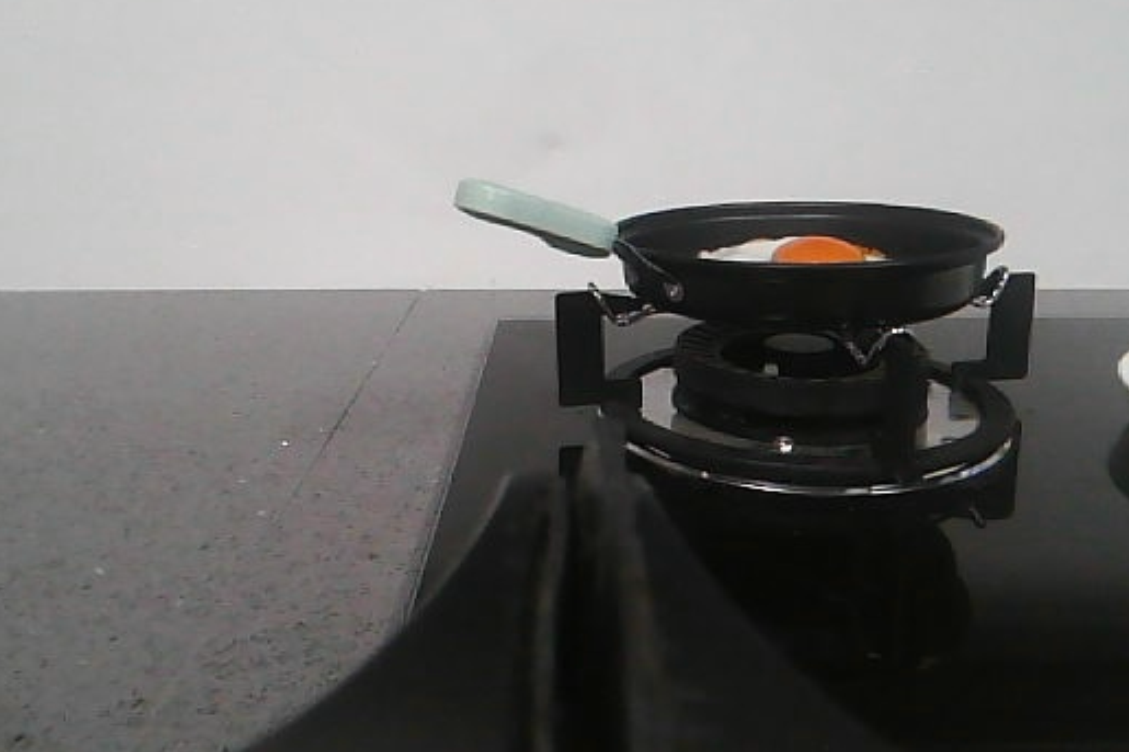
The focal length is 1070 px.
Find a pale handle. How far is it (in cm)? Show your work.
Position in the image: (536, 215)
Endpoints: (457, 192), (615, 245)
Size in the image = √((615 - 457)² + (245 - 192)²) = 167 px
Real size ≈ 6.3 cm
Distance from the camera = focal length × real size / size in the image = 1070 × 6.3 / 167 = 40.4 cm
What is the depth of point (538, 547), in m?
0.10
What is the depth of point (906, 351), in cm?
42.3
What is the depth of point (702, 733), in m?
0.07
